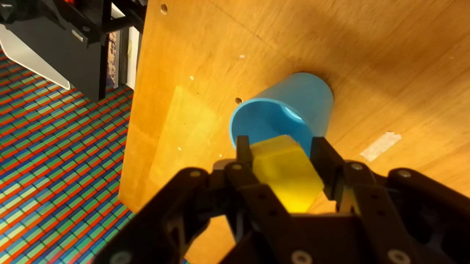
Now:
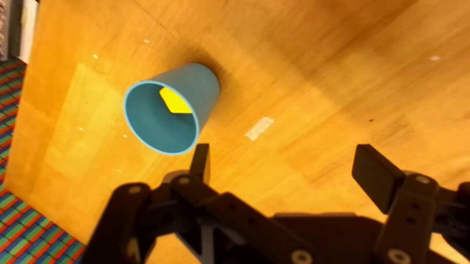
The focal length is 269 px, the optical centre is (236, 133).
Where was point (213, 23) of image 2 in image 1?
[319, 25]
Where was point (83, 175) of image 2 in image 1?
hidden
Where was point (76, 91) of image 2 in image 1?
[174, 113]
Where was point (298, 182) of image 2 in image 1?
hidden
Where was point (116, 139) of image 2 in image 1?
[211, 159]
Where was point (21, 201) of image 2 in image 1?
[131, 212]
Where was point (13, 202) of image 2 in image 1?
[125, 212]
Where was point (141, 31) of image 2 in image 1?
[236, 46]
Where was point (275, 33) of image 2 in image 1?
[407, 25]
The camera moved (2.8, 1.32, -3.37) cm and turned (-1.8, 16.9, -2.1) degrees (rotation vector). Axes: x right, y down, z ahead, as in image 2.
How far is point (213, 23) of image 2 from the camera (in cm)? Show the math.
Same point in image 1: (319, 25)
Lens distortion: small
With the camera's turn undone = (319, 25) rotated by (1.8, -16.9, 2.1) degrees = (242, 22)
Parallax in x = 242 − 213 = 29 px
Pixels from centre = 242 − 236 = 6 px
Depth = (focal length × move right − pixels from centre × move ahead) ÷ parallax = (269 × 2.8 − 6 × (-3.37)) ÷ 29 = (753.2 − (-20.22)) ÷ 29 = 773.42 ÷ 29 = 26.7 cm
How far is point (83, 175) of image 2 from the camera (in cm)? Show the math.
Same point in image 1: hidden, so can't triangulate
Depth ≈ 49.7 cm
